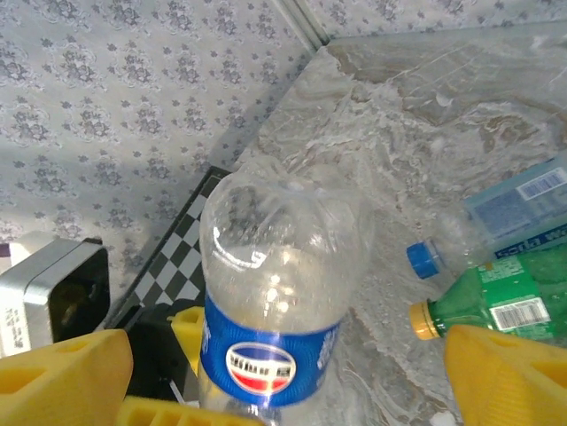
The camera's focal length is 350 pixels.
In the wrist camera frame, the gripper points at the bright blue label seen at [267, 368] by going down.
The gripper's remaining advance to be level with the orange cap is 6 inches.
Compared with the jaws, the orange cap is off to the right.
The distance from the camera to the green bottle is 9 inches.
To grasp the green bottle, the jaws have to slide right.
